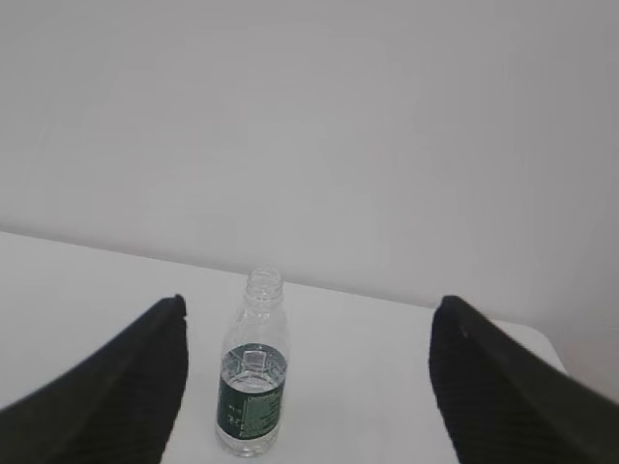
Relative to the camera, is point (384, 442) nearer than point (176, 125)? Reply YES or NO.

YES

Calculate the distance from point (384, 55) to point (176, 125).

28.3 cm

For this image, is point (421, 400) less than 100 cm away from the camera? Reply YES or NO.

YES

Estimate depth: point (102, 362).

8.5 cm

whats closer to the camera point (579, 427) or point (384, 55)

Point (579, 427)

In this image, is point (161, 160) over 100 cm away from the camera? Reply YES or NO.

NO

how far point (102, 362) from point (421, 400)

49.2 cm

